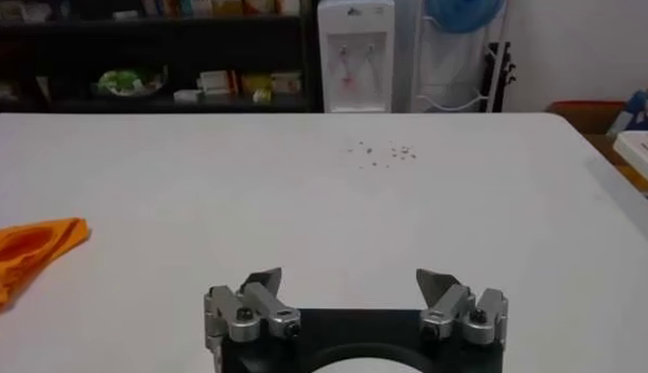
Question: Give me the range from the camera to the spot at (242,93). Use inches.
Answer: About 72.9 in

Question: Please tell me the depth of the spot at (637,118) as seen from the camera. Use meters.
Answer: About 1.488 m

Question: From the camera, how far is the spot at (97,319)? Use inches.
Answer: About 13.0 in

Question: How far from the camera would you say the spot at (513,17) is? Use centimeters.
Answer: About 161.1 cm

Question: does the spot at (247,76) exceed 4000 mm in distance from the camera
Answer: No

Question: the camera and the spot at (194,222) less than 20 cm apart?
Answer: No

